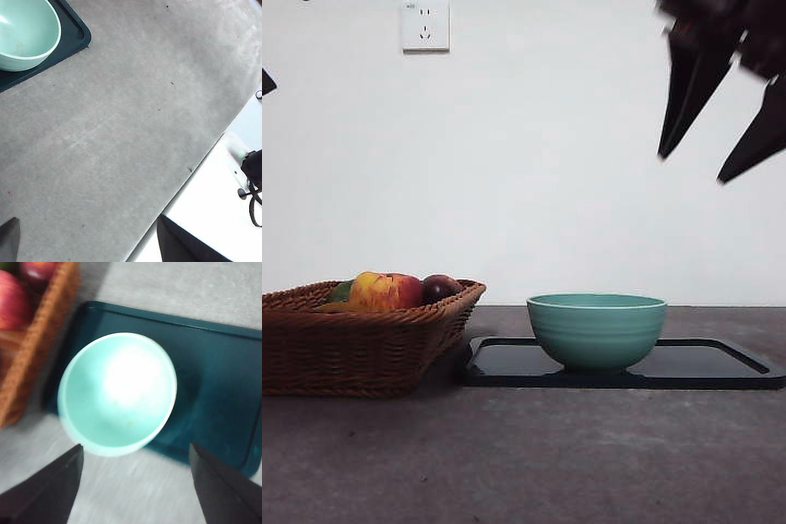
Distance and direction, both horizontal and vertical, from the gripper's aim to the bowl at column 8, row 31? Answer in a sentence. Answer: In the plane normal to the approach direction, the tool must move to align with the bowl at column 8, row 31 by 11.0 centimeters left and 8.8 centimeters up.
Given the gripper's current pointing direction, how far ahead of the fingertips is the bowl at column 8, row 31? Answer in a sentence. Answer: The forward offset of the bowl at column 8, row 31 from the gripper's fingertips along the tool axis is 32.0 centimeters.
